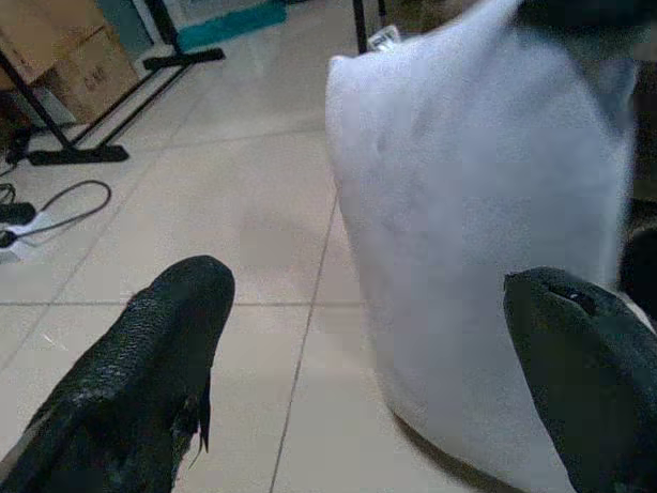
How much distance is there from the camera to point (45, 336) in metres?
0.81

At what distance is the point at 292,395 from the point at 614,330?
592 mm

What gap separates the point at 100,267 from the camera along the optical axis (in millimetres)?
908

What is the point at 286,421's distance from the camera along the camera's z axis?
1.943 ft

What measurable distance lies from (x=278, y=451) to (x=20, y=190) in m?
1.13

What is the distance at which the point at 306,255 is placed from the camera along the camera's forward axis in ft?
2.64

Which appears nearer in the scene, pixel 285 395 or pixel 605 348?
pixel 605 348

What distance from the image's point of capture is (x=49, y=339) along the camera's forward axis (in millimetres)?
798

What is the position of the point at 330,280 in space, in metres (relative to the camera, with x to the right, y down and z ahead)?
(0.003, 0.059, 0.754)

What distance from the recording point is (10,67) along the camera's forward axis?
3.561 feet

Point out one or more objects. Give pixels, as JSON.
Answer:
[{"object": "pillow", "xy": [486, 237]}]

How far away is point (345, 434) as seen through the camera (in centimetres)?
56.2

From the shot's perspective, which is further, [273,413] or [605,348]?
[273,413]

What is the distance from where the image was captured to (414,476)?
1.674 ft

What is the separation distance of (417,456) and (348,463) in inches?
3.37

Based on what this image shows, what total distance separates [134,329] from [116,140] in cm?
144.5

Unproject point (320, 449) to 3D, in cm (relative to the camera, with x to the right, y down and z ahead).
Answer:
(-1.0, 26.0, 55.6)

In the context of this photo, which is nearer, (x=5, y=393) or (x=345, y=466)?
(x=345, y=466)
